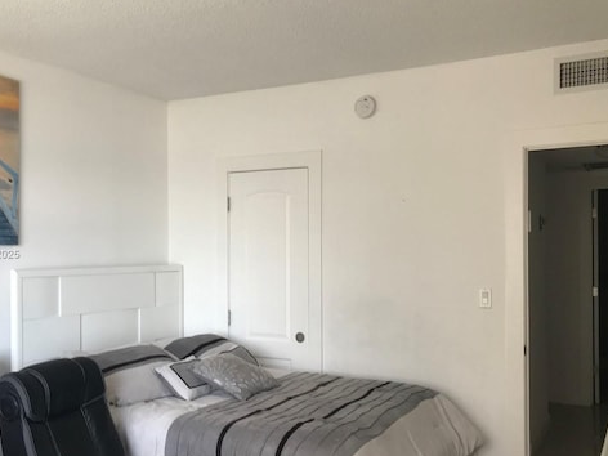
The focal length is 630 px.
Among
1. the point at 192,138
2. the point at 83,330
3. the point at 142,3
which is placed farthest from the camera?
the point at 192,138

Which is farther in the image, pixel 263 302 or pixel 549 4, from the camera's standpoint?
pixel 263 302

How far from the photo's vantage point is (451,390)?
3825 mm

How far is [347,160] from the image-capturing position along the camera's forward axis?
419 cm

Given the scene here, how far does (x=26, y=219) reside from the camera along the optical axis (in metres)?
3.61

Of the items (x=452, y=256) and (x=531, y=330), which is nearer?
(x=452, y=256)

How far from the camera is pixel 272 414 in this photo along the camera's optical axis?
3138 millimetres

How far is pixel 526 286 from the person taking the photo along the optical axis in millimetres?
3684

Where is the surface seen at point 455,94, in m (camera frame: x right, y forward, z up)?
(0.91, 3.89, 0.80)

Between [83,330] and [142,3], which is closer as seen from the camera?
[142,3]

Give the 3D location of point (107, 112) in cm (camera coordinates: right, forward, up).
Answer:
(-133, 424, 78)

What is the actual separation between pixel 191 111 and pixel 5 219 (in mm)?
1738

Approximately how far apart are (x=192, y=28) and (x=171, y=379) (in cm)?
193

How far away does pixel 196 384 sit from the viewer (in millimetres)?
3578

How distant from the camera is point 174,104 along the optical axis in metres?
4.81

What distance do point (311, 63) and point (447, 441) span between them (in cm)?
231

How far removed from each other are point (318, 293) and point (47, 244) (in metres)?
1.77

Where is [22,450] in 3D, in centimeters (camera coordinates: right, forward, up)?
(-121, 262, -96)

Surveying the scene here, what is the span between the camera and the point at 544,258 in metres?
6.25

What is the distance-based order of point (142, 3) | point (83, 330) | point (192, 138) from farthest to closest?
point (192, 138) > point (83, 330) > point (142, 3)

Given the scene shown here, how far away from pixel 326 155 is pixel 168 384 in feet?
5.94

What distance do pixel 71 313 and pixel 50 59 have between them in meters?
1.52

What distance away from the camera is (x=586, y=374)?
21.0 ft
